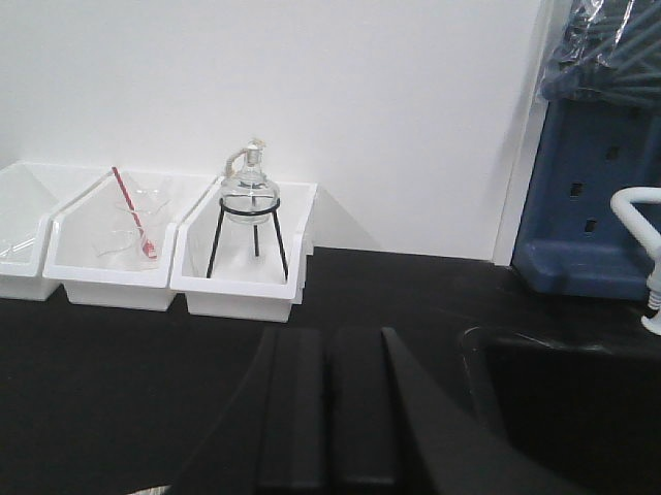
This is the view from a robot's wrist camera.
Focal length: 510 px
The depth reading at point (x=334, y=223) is eight hundred thirty-four millimetres.
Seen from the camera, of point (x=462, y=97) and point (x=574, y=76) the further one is point (x=462, y=97).
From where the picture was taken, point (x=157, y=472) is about four hundred sixty millimetres away.
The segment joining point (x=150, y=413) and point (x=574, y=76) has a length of six hundred seven millimetres.
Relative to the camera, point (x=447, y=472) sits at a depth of sixty-four millimetres.
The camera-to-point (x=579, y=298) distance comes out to seven hundred thirty-six millimetres.
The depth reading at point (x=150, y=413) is five hundred twenty-one millimetres.
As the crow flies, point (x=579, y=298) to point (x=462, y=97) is three hundred thirty-three millimetres.
